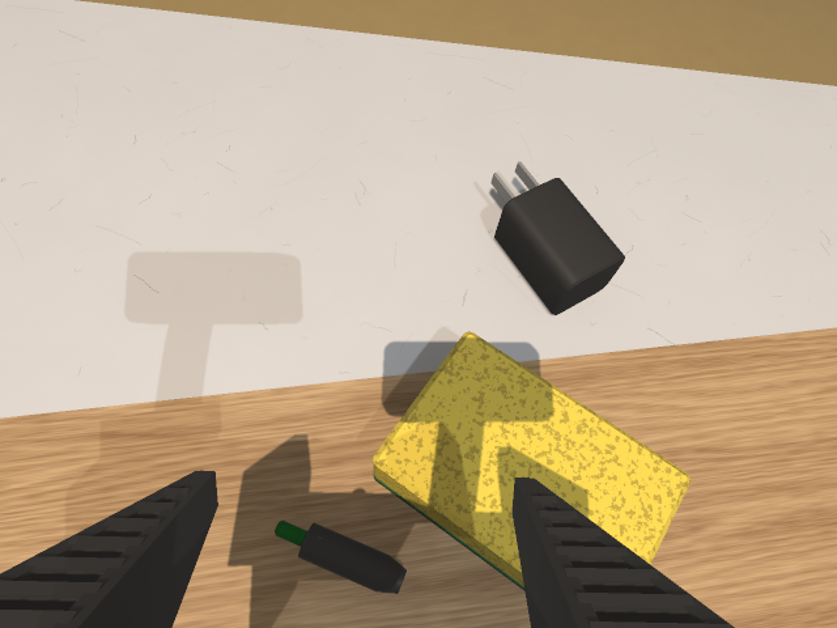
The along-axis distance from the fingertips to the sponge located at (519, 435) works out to 0.063 m.
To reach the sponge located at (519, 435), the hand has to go right.
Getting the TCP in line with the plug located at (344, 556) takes 0.012 m left and 0.057 m down.
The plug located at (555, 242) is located 0.138 m from the end effector's fingertips.
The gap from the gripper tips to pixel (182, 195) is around 0.188 m.
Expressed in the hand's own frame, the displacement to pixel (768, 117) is 0.191 m right, 0.080 m up and 0.212 m forward.
